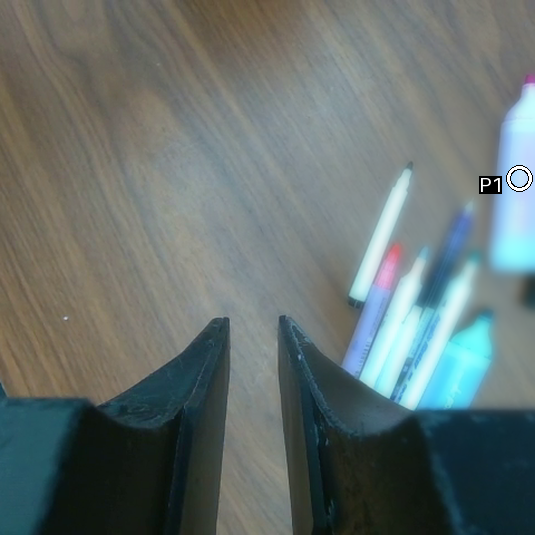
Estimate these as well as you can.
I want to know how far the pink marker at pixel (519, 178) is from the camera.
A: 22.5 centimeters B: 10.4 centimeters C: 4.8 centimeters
A
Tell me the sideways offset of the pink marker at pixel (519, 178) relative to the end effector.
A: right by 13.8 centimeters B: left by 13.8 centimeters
A
